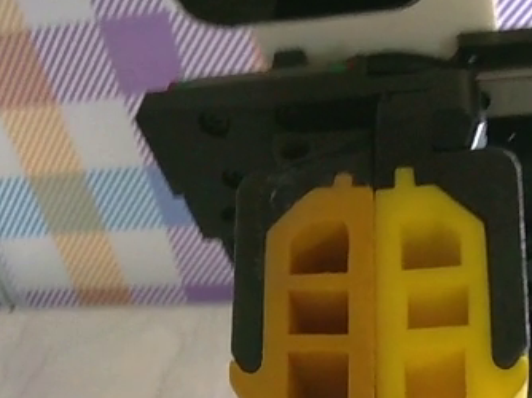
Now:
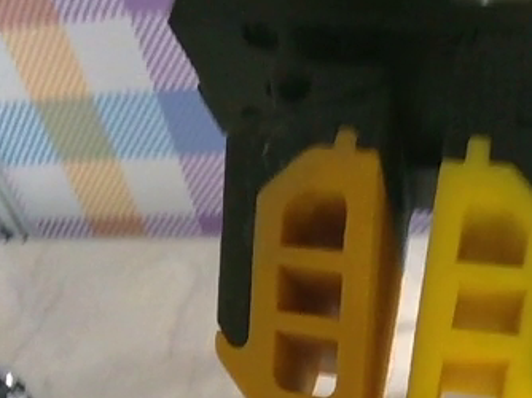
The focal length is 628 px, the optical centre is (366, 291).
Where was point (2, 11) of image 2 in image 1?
[2, 94]
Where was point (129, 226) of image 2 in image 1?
[116, 296]
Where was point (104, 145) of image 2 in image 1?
[94, 218]
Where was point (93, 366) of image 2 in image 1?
out of view
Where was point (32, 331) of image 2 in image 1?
out of view
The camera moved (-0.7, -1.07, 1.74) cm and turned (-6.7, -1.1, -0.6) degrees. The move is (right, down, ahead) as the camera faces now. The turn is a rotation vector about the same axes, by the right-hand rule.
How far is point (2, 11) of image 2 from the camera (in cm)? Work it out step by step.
Same point in image 1: (2, 94)
Lens distortion: too large to triangulate
Estimated depth ≈ 72.8 cm
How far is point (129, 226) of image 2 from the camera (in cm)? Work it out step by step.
Same point in image 1: (116, 296)
Lens distortion: small
Corrected for the turn = (116, 296) rotated by (6.7, 1.1, 0.6) degrees = (129, 220)
Disparity in y = 220 - 226 = -6 px, too small to triangulate
Estimated depth ≈ 90.3 cm
